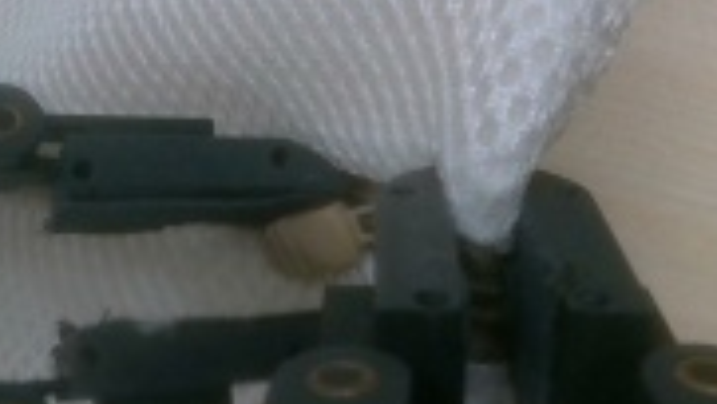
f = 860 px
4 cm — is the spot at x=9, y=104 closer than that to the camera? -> no
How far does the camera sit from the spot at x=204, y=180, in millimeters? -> 110 mm
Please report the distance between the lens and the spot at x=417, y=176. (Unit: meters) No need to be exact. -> 0.11 m
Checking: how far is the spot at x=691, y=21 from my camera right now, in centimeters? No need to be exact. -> 18 cm
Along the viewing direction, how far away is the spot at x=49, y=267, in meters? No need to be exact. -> 0.17 m
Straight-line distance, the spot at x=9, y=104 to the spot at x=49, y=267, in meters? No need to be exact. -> 0.07 m
